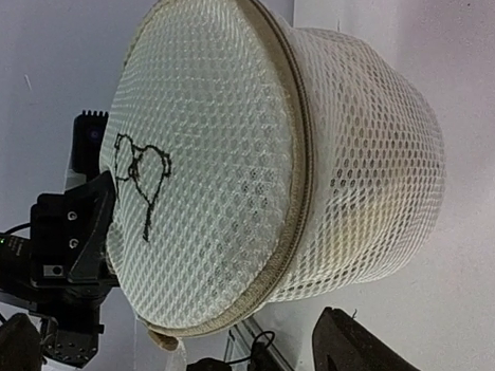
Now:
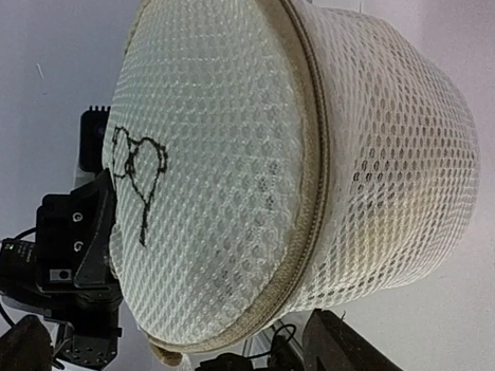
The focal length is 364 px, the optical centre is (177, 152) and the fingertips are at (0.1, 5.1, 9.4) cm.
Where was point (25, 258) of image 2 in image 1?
[16, 252]
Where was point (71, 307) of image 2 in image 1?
[56, 302]
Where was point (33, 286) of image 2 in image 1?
[26, 281]
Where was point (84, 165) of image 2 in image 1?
[76, 167]
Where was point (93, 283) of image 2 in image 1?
[87, 279]
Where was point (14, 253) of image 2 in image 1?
[5, 246]
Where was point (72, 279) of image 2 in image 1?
[65, 275]
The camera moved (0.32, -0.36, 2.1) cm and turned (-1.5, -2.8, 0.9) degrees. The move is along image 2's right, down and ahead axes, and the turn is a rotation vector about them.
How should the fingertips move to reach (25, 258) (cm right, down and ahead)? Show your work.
Match in image 1: (16, 252)
Lens distortion: too large to triangulate
Depth by eye ≈ 28.6 cm
Right of the camera ≈ -13.0 cm
Down from the camera ≈ 9.1 cm
Offset = (right, down, depth) − fingertips = (-13.0, 9.1, 28.6) − (0.1, 5.1, 9.4) = (-13.1, 4.0, 19.2) cm
Between the fingers? no
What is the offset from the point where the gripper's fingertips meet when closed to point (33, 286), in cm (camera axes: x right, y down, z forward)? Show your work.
Match in image 1: (26, 281)
Lens distortion: too large to triangulate
Depth by eye ≈ 27.9 cm
Right of the camera ≈ -12.2 cm
Down from the camera ≈ 11.4 cm
Offset = (right, down, depth) − fingertips = (-12.2, 11.4, 27.9) − (0.1, 5.1, 9.4) = (-12.3, 6.3, 18.5) cm
Between the fingers? no
